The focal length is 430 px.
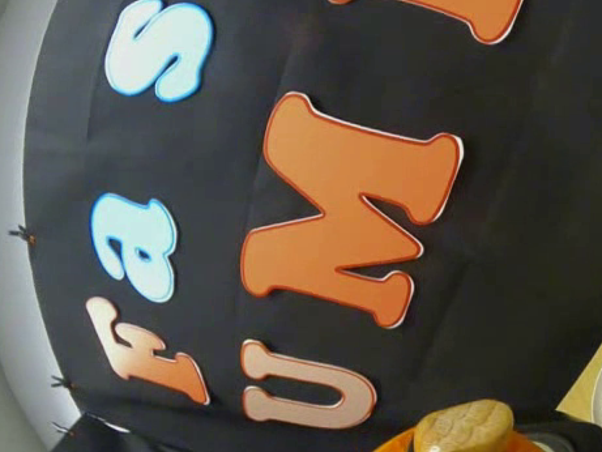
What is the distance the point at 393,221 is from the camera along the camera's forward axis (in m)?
0.669

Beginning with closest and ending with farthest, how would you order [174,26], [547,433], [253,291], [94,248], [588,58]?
[547,433] → [588,58] → [174,26] → [253,291] → [94,248]

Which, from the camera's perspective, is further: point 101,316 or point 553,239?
point 101,316

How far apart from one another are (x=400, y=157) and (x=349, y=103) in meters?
0.124

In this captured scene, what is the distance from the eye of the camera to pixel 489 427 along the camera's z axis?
98mm

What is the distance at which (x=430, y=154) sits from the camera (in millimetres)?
610

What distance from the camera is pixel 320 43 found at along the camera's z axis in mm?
598

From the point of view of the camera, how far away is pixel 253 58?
636mm

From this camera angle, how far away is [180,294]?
0.858 meters

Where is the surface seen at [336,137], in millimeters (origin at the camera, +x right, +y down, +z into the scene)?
(50, -155, 642)

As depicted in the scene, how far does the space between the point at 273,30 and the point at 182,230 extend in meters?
0.434

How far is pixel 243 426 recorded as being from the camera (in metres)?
1.009

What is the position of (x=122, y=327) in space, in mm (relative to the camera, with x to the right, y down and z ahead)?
(-471, 268, 960)

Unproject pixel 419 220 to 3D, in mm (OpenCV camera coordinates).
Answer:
(190, -11, 654)

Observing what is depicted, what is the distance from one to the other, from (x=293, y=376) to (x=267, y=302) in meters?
0.220

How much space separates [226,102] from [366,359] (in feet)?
1.989

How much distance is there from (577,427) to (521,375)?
0.533m

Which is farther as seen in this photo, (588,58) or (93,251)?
(93,251)

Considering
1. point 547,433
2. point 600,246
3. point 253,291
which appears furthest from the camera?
point 253,291

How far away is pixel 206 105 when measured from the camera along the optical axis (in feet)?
2.257

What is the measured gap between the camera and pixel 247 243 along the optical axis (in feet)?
2.486

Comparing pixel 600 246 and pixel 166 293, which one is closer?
pixel 600 246

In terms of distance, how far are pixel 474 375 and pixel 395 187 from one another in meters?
0.479
